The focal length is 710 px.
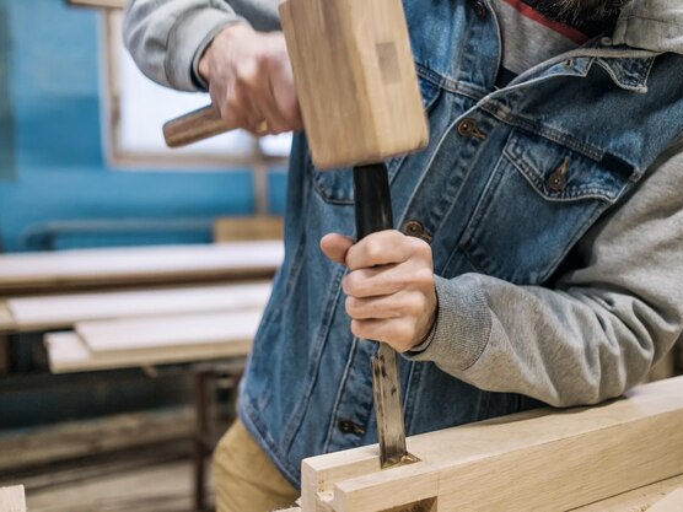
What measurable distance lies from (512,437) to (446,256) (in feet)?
0.75

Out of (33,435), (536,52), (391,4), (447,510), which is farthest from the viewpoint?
(33,435)

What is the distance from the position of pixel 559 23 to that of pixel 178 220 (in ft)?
10.2

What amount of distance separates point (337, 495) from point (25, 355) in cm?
311

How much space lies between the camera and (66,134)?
3.42 meters

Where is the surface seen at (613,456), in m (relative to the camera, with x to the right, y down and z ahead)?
(0.27, 0.20, 0.72)

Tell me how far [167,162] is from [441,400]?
10.0 feet

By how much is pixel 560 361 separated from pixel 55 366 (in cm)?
170

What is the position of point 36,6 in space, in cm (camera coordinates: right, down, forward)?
(-142, -116, 332)

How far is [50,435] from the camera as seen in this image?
3325 mm

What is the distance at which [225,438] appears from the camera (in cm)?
106

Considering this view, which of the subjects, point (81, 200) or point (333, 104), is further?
point (81, 200)

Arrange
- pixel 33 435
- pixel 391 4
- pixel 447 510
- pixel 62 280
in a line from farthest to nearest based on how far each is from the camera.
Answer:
pixel 33 435
pixel 62 280
pixel 447 510
pixel 391 4

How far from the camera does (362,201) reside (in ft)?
2.00

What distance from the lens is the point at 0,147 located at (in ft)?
10.8

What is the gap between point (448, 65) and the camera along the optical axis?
788 millimetres

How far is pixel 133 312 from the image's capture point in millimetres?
2454

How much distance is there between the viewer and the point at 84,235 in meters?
3.47

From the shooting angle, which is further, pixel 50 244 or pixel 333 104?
pixel 50 244

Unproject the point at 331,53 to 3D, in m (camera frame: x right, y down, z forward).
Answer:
(-0.01, -0.15, 0.53)

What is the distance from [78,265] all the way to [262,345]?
6.59 ft

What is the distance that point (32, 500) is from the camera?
2850 millimetres

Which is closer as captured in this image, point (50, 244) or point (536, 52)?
point (536, 52)
